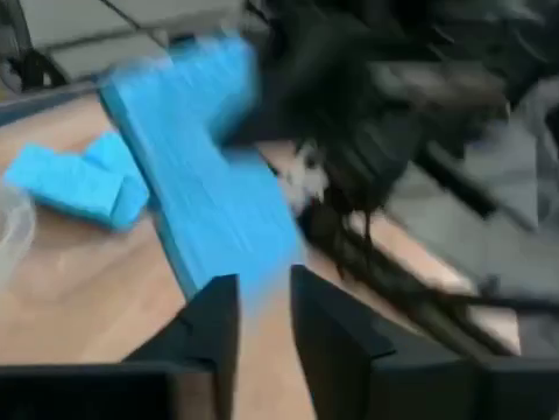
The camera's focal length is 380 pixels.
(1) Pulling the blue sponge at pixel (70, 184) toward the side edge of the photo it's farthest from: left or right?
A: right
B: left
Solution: A
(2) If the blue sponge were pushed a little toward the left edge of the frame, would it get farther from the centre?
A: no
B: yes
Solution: B
